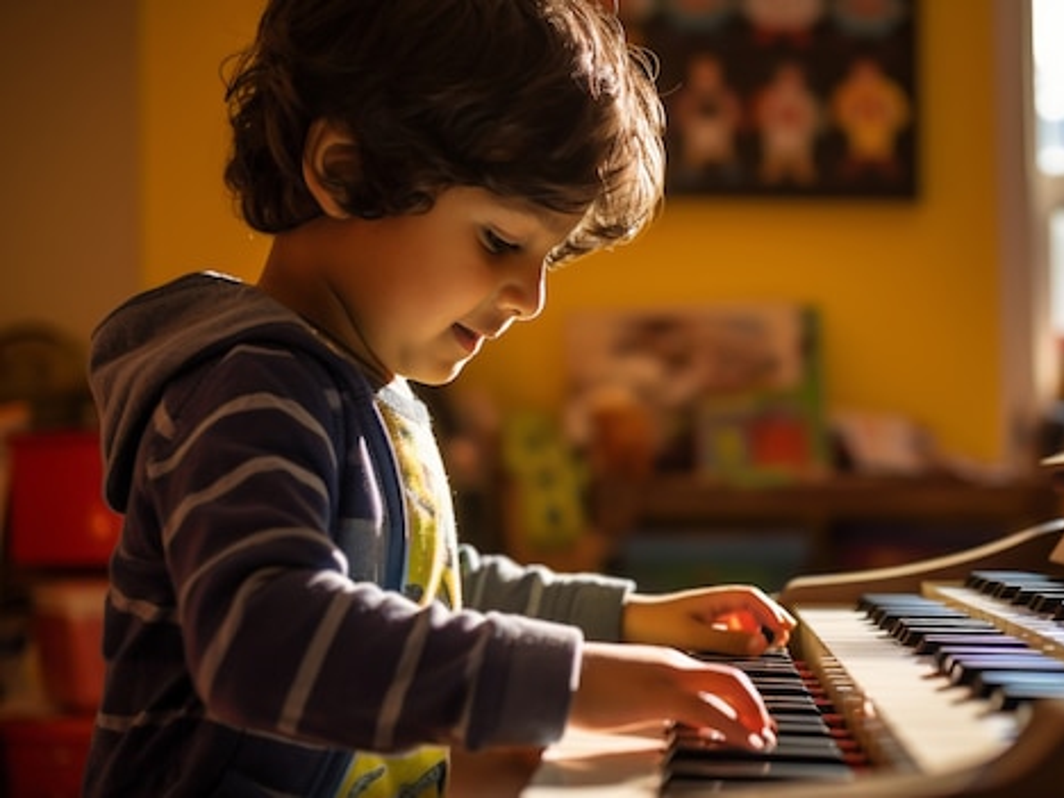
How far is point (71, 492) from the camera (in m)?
3.38
